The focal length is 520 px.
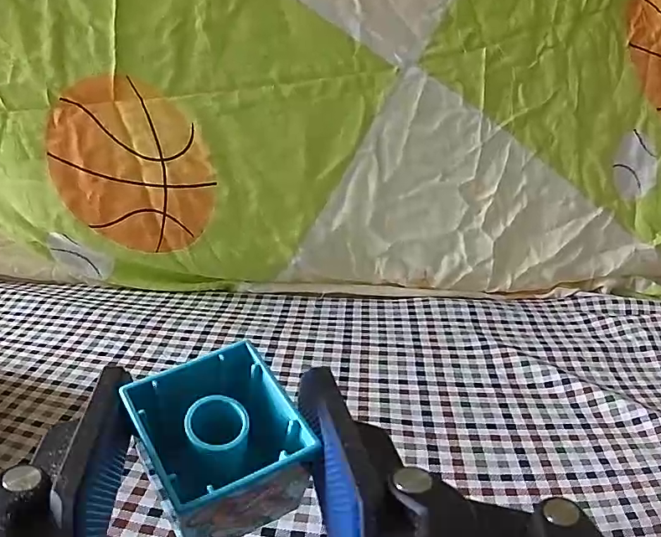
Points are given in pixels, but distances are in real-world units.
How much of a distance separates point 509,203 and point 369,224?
133 millimetres

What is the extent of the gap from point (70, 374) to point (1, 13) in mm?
328

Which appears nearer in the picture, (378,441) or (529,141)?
(378,441)

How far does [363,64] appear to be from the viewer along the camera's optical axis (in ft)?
1.33

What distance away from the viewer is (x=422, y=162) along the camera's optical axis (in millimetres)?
434

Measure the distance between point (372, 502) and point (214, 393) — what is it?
50 mm

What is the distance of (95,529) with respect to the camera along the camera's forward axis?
0.07 metres

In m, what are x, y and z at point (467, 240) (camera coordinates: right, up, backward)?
(0.126, 0.024, -0.460)

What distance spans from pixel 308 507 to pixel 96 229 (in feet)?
1.05

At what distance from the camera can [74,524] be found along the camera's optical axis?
0.211ft

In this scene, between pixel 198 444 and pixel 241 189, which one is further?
pixel 241 189

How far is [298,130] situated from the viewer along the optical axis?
41.7 cm

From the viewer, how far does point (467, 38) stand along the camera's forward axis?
0.40 metres

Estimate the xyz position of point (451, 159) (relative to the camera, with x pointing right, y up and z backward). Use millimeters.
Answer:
(108, 92, -436)

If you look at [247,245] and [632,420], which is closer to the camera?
[632,420]

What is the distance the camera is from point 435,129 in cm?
42.6

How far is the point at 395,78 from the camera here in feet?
1.34
